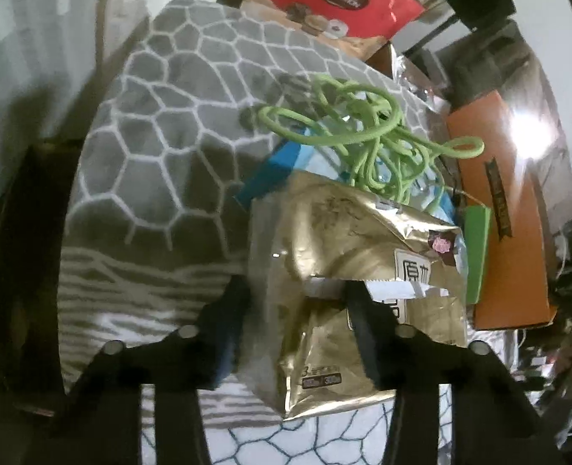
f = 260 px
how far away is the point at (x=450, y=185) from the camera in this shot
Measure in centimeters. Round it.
Approx. 26 centimeters.
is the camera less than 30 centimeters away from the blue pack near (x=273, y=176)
Yes.
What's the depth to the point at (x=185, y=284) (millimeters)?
Approx. 119 millimeters.
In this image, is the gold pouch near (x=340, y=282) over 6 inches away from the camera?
No.
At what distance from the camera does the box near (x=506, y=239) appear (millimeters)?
Approx. 208 millimeters.
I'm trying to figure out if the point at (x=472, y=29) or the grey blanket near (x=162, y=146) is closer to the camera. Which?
The grey blanket near (x=162, y=146).
